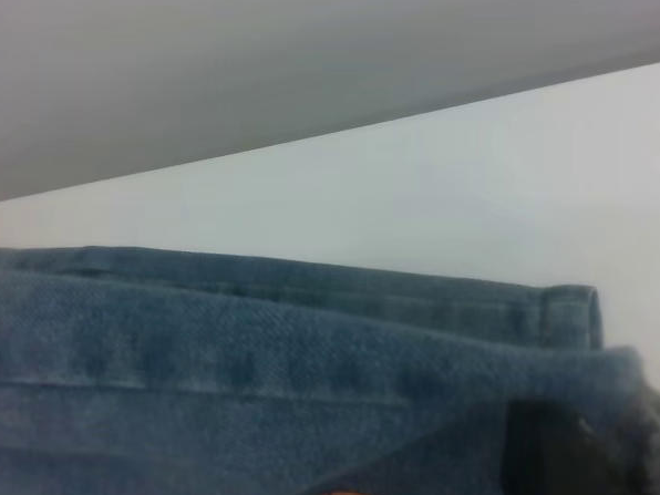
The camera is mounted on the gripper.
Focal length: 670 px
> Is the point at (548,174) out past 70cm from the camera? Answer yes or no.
No.
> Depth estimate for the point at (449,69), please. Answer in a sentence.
I'd say 38.9cm.
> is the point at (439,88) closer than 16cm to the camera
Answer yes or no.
No.
